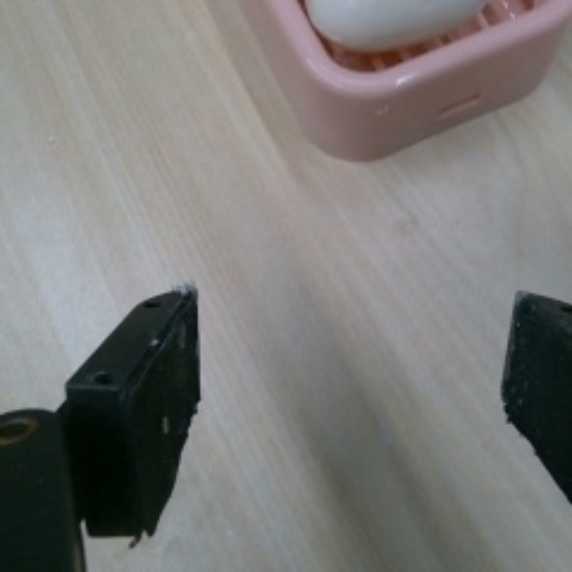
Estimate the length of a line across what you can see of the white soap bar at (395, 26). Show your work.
Real span ~ 3.9 cm
Edge pixels: (313, 26), (458, 26)
Span in pixels = 458 - 313 = 145 px
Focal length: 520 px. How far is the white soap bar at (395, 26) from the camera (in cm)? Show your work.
Distance from the camera = focal length * real span / span in pixels = 520 * 3.9 / 145 = 14.0 cm
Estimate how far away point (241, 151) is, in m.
0.169
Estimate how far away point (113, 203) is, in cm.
16.7
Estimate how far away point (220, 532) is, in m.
0.143
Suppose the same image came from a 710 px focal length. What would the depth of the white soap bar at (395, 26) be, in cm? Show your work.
Distance from the camera = focal length * real span / span in pixels = 710 * 3.9 / 145 = 19.1 cm
